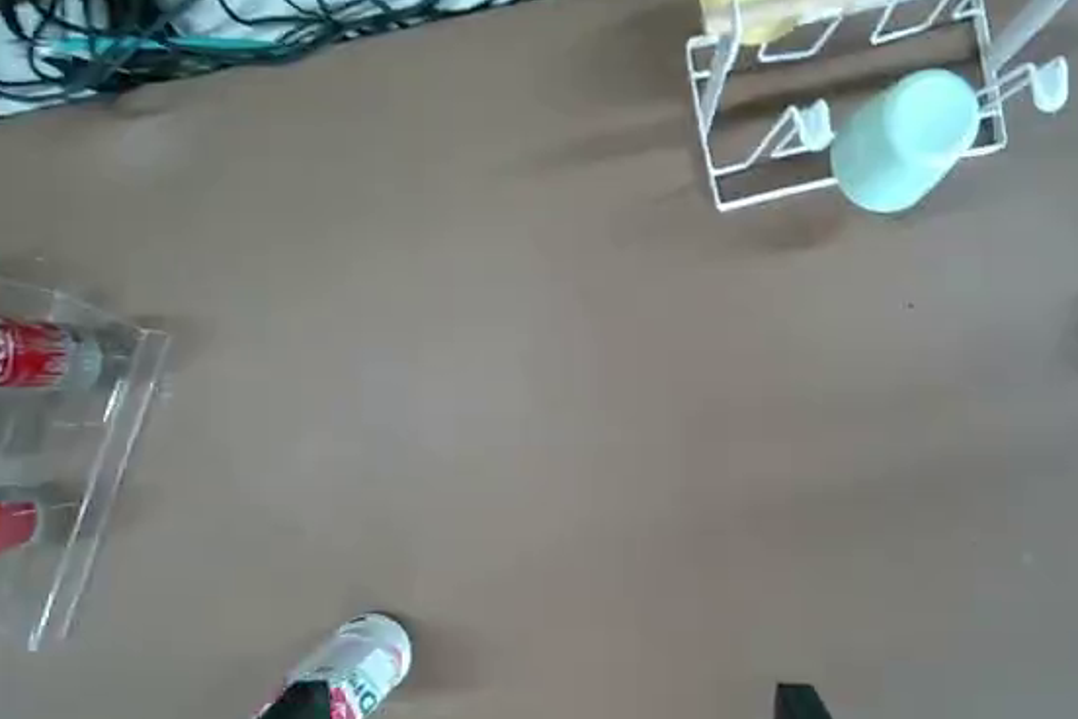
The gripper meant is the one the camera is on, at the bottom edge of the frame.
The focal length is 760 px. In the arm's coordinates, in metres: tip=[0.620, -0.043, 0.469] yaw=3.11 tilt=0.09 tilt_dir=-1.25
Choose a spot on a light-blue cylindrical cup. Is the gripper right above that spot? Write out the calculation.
Light-blue cylindrical cup: at (901, 143)
Spot straight below the gripper: (617, 487)
Offset right in the image ≈ 0.173 m
Offset up in the image ≈ 0.219 m
Image right, in the arm's axes = (cos(yaw), sin(yaw)) = (cos(3.11), sin(3.11)) = (-1.000, 0.032)
Image up, in the arm's axes = (-sin(yaw), cos(yaw)) = (-0.032, -1.000)
Move = offset right · image right + offset up · image up = 0.173 · (-1.000, 0.032) + 0.219 · (-0.032, -1.000) = (-0.180, -0.213) m
Target = tip + move = (0.620, -0.043) + (-0.180, -0.213) = (0.440, -0.256) m
Length of the move = √((-0.180)² + (-0.213)²) = 0.279 m
Lined up (within 0.02 m)? 0.279 ≥ 0.02, so no
